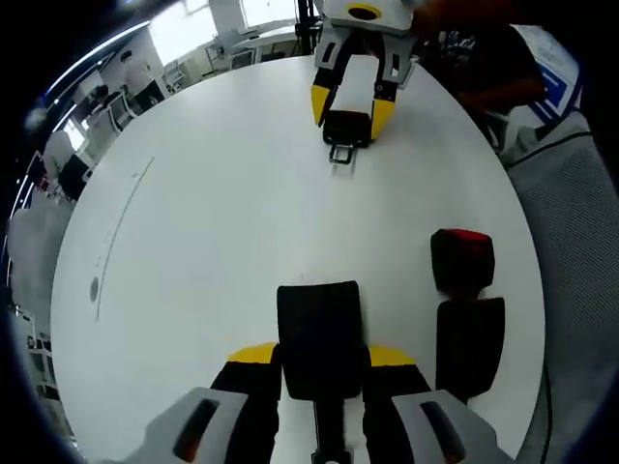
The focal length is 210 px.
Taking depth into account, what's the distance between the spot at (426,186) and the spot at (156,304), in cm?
29.9
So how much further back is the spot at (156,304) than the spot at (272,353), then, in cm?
6.1
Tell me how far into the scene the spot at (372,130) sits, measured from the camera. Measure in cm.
18.0
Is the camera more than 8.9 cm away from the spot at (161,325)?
yes
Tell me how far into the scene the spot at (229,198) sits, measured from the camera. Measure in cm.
19.1
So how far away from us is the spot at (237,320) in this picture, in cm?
14.5
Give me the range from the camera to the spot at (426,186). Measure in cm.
18.1
